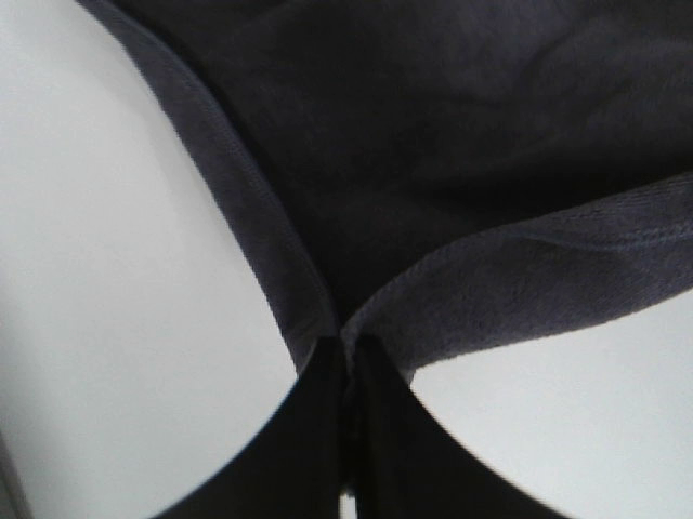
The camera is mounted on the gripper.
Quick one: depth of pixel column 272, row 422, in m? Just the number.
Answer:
0.083
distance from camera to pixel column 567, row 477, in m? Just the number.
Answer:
0.267
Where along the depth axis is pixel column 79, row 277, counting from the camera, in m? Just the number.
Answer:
0.255
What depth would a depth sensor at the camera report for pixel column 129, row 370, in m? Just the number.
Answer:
0.259
